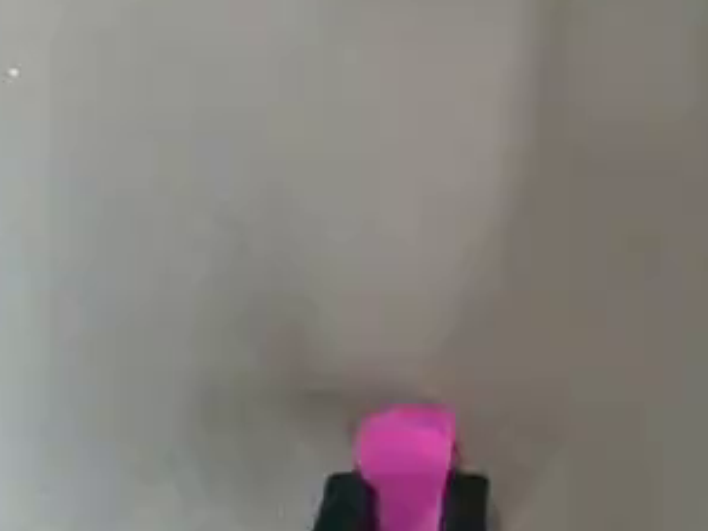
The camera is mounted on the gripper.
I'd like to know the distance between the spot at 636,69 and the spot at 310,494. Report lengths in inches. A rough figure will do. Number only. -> 4
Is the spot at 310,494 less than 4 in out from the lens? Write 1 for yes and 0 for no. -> 0
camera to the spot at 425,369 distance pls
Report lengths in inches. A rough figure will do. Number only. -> 6
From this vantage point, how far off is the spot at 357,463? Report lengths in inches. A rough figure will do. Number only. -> 6
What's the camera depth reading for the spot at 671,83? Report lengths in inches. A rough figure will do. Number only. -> 6
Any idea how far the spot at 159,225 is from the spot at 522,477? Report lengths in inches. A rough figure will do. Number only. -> 3
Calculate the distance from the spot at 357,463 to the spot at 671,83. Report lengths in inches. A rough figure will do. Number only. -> 3
